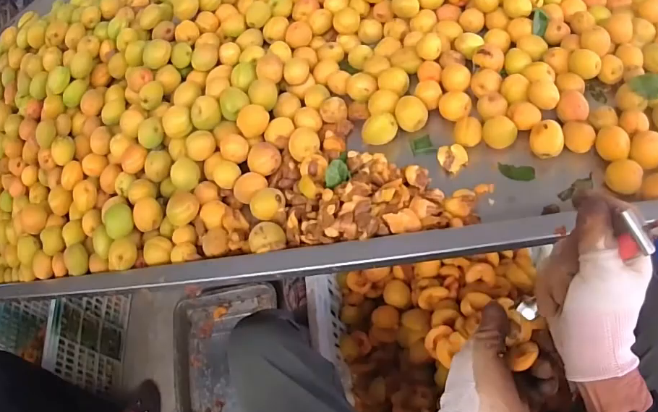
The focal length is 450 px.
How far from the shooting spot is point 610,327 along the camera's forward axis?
23.4 centimetres

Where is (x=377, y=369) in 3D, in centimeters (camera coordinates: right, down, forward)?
(6.7, 25.9, 67.6)

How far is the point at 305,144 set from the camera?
0.58m

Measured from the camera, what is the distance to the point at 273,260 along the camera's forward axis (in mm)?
470

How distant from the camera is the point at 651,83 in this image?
0.46 metres

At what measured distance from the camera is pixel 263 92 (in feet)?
2.01

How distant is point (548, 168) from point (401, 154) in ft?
0.66

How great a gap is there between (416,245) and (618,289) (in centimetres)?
22.6

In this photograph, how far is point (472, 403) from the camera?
0.884 ft

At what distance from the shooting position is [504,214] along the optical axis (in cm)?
47.2

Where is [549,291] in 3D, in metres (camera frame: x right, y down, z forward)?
(0.153, 0.061, 0.280)

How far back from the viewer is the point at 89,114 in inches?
25.90

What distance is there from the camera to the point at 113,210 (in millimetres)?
578

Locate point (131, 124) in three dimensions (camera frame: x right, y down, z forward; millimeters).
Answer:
(-302, -116, 606)
